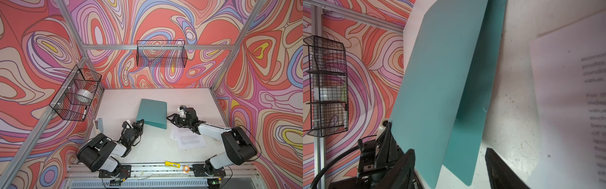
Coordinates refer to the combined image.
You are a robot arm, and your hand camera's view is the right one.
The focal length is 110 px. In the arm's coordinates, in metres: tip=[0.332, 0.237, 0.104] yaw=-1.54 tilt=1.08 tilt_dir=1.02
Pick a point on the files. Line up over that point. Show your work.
Files: pixel (573, 98)
Spot straight below the gripper: (502, 135)
Offset right in the picture ≈ 0.064 m
Offset up in the picture ≈ 0.047 m
Picture right, in the arm's axes = (cos(yaw), sin(yaw)) = (cos(-1.54), sin(-1.54)) = (0.031, -1.000)
Picture up, in the arm's axes = (-sin(yaw), cos(yaw)) = (1.000, 0.031)
Move = offset right * picture right + offset up * picture up = 0.064 * (0.031, -1.000) + 0.047 * (1.000, 0.031) = (0.049, -0.063) m
Goal = tip + move = (0.332, 0.237) + (0.049, -0.063) = (0.381, 0.174) m
Distance to move = sqrt(0.049^2 + (-0.063)^2) = 0.080 m
Lined up before moving (within 0.02 m)? 0.080 >= 0.02, so no
